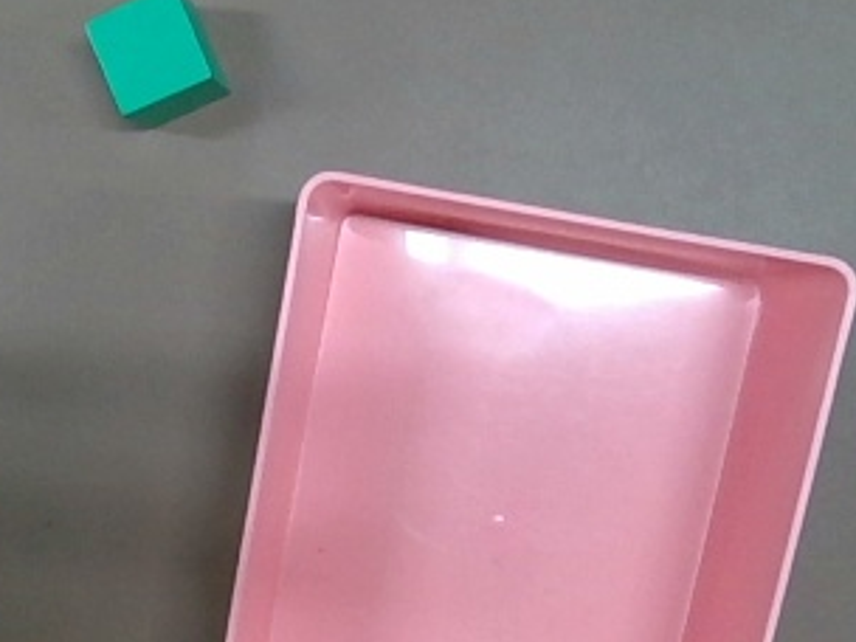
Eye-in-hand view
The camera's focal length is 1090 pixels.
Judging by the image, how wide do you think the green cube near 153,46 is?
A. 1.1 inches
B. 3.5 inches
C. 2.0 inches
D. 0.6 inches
C
